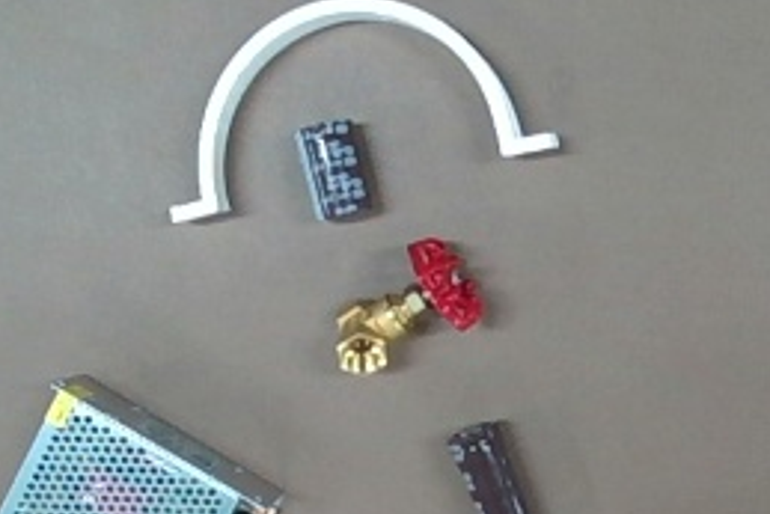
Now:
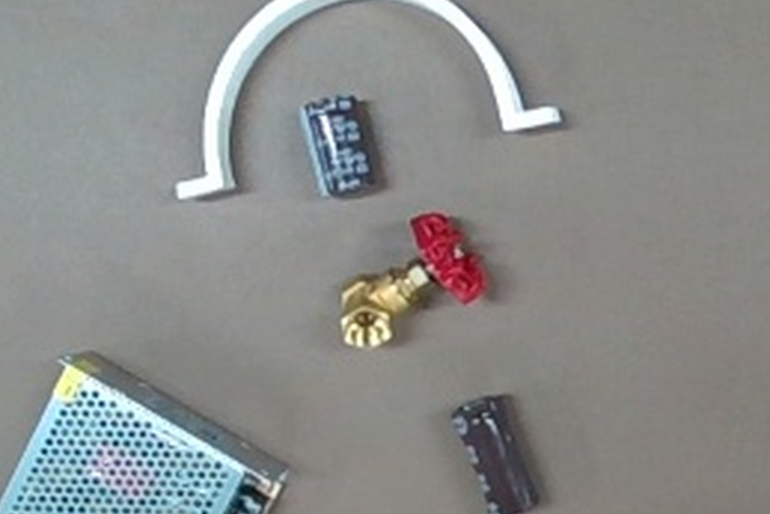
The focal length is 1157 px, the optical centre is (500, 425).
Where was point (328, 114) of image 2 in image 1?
[324, 138]
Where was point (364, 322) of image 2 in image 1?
[359, 348]
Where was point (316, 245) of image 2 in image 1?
[312, 269]
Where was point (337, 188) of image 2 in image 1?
[333, 213]
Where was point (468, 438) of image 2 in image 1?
[464, 465]
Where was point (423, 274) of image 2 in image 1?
[420, 301]
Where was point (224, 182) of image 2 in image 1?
[219, 206]
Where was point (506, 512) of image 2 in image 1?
out of view
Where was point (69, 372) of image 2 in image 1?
[62, 397]
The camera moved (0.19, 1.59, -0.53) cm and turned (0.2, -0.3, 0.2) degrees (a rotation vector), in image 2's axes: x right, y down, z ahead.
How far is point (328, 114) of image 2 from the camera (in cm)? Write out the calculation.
Same point in image 1: (324, 138)
Lens distortion: small
With the camera's turn undone = (324, 138) rotated by (-0.2, 0.3, -0.2) degrees = (329, 143)
Parallax in y = 143 - 114 = 29 px
Pixels from centre = 143 - 425 = -282 px
Depth = (focal length × move down - pixels from centre × move ahead) / parallax = (1157 × 1.59 - (-282) × (-0.53)) / 29 = (1839.63 - 149.46) / 29 = 1690.17 / 29 = 58.3 cm
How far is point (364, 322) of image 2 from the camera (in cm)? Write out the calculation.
Same point in image 1: (359, 348)
Lens distortion: small
With the camera's turn undone = (359, 348) rotated by (-0.2, 0.3, -0.2) degrees = (365, 353)
Parallax in y = 353 - 322 = 31 px
Pixels from centre = 353 - 425 = -72 px
Depth = (focal length × move down - pixels from centre × move ahead) / parallax = (1157 × 1.59 - (-72) × (-0.53)) / 31 = (1839.63 - 38.16) / 31 = 1801.47 / 31 = 58.1 cm
